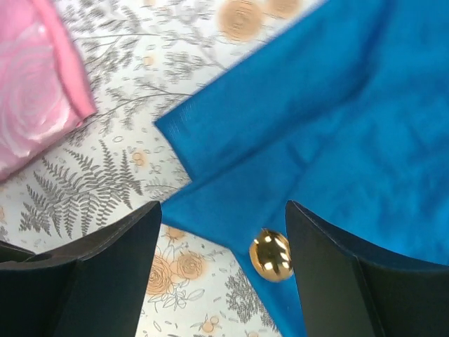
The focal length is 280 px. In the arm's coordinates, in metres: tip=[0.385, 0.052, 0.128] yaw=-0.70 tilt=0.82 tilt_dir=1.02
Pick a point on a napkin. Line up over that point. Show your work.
Napkin: at (45, 97)
Going straight down, the gripper lands at: (242, 184)
Offset right in the image ≈ -0.187 m
Offset up in the image ≈ 0.082 m
Image right, in the arm's axes = (cos(yaw), sin(yaw)) = (cos(-0.70), sin(-0.70)) = (0.765, -0.644)
Image up, in the arm's axes = (-sin(yaw), cos(yaw)) = (0.644, 0.765)
Move = offset right · image right + offset up · image up = -0.187 · (0.765, -0.644) + 0.082 · (0.644, 0.765) = (-0.090, 0.183) m
Goal = tip + move = (0.385, 0.052) + (-0.090, 0.183) = (0.295, 0.235) m
Distance to move = √((-0.090)² + 0.183²) = 0.204 m
Already lined up (within 0.02 m)? 0.204 ≥ 0.02, so no
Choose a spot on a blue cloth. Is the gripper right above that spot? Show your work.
Blue cloth: at (330, 122)
Going straight down, the gripper lands at: (242, 184)
Offset right in the image ≈ 0.077 m
Offset up in the image ≈ 0.056 m
Image right, in the arm's axes = (cos(yaw), sin(yaw)) = (cos(-0.70), sin(-0.70)) = (0.765, -0.644)
Image up, in the arm's axes = (-sin(yaw), cos(yaw)) = (0.644, 0.765)
Move = offset right · image right + offset up · image up = 0.077 · (0.765, -0.644) + 0.056 · (0.644, 0.765) = (0.095, -0.007) m
Goal = tip + move = (0.385, 0.052) + (0.095, -0.007) = (0.480, 0.045) m
Distance to move = √(0.095² + (-0.007)²) = 0.095 m
Lined up (within 0.02 m)? 0.095 ≥ 0.02, so no
